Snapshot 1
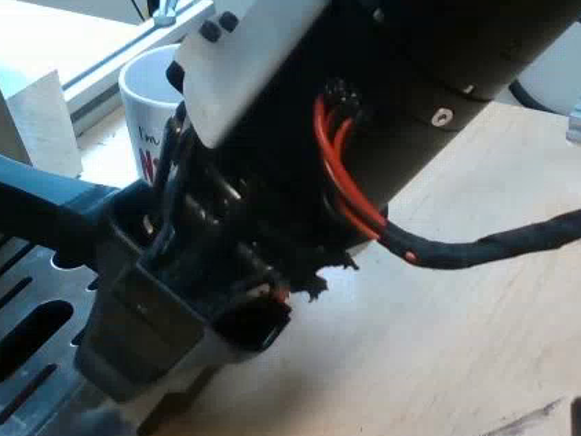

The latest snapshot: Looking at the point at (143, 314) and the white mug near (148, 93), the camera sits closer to the point at (143, 314).
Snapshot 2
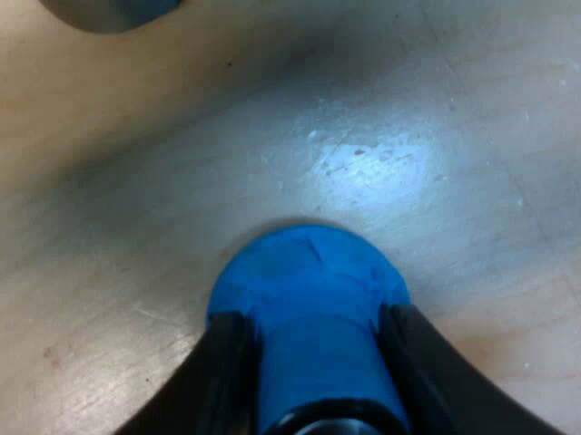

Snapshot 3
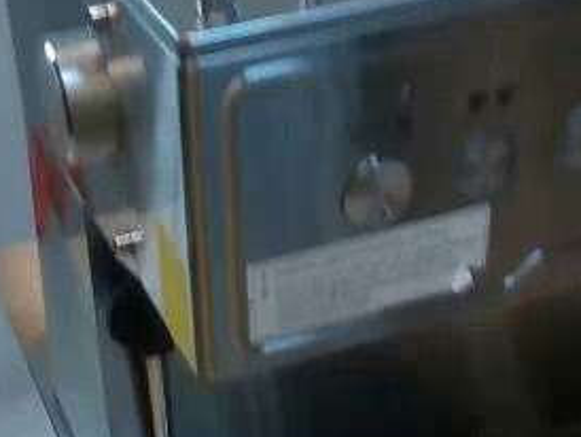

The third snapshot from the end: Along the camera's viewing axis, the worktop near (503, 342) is 17.3 inches out.
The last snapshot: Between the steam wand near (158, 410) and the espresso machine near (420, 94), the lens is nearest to the espresso machine.
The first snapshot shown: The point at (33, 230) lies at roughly 11.3 inches from the camera.
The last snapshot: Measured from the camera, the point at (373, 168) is 12.9 inches away.
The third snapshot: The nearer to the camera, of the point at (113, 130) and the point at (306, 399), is the point at (113, 130).
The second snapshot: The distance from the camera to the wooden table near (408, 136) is 5.4 inches.
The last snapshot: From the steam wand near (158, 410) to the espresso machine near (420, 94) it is 7.8 inches.
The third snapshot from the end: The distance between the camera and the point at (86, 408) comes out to 13.6 inches.
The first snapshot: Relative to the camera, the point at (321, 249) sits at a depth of 9.0 inches.
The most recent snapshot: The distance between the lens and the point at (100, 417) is 19.5 inches.
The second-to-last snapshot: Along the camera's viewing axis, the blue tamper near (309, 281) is 4.5 inches out.
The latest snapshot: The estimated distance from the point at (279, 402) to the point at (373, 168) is 7.8 inches.
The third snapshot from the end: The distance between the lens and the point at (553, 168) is 22.6 inches.
